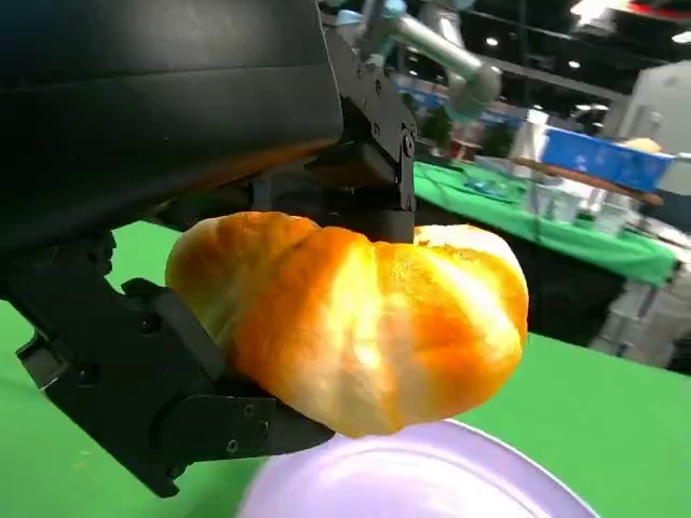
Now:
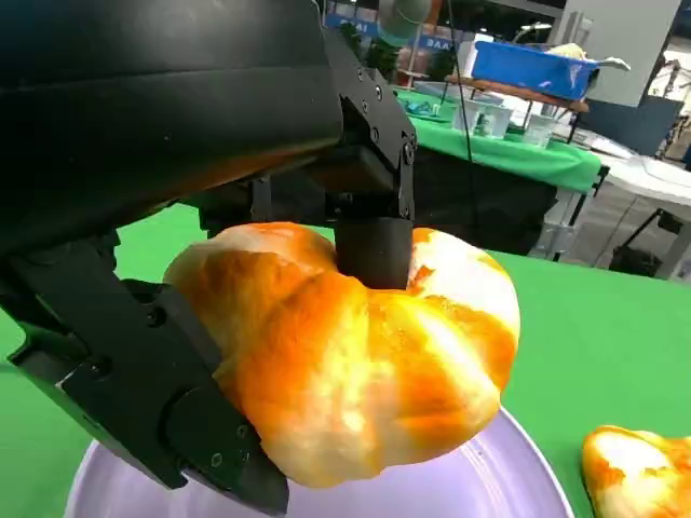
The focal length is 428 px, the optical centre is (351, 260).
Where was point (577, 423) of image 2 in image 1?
out of view
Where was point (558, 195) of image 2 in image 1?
[627, 286]
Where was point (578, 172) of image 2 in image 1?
[649, 263]
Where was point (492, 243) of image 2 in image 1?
[553, 328]
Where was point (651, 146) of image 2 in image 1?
out of view
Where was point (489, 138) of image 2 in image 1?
[558, 223]
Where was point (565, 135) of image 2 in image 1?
[638, 226]
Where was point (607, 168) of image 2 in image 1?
[681, 263]
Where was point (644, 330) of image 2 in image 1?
out of view
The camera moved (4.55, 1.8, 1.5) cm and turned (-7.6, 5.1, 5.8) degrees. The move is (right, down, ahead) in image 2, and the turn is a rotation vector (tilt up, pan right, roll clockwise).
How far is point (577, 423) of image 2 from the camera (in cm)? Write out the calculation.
Same point in image 1: out of view, so can't triangulate
Estimated depth ~ 25.8 cm
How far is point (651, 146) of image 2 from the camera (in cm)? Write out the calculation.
Same point in image 1: out of view, so can't triangulate
Estimated depth ~ 140.8 cm
